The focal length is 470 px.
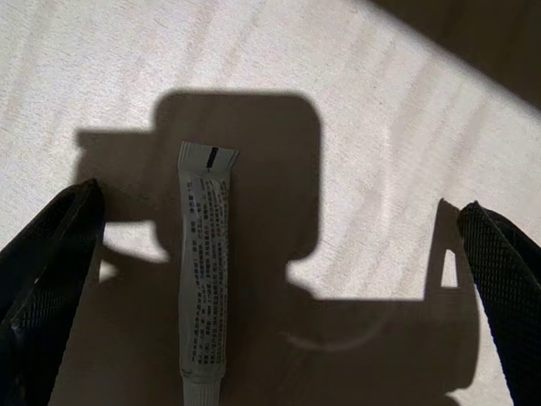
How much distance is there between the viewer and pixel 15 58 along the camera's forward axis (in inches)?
4.72

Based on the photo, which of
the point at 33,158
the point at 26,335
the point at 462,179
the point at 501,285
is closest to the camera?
the point at 26,335

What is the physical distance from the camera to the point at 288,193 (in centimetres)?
13.6

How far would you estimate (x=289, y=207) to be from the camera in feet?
0.447

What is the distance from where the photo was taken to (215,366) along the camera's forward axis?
0.436 ft

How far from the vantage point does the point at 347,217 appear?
0.458 feet

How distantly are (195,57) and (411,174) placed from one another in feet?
0.230

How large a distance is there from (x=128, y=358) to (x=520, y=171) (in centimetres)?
13.0

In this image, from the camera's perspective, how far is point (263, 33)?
0.426ft

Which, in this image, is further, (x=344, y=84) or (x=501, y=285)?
(x=344, y=84)

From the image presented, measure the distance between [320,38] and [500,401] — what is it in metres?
0.128

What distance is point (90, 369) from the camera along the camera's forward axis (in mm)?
131

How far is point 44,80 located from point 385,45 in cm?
9.3

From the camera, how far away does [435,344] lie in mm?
149

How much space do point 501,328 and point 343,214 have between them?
0.052 m

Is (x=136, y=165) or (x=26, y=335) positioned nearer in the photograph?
(x=26, y=335)

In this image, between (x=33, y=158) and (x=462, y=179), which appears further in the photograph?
(x=462, y=179)

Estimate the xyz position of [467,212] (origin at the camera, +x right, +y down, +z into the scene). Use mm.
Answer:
(49, 2, 120)

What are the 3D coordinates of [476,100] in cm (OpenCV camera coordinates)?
(6.0, -3.0, 14.2)

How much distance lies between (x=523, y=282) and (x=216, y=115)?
84 millimetres

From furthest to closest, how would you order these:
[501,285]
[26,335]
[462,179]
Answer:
1. [462,179]
2. [501,285]
3. [26,335]

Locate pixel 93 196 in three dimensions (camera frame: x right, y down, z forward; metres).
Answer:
(-0.043, -0.002, 0.112)

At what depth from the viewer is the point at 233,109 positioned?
0.429ft
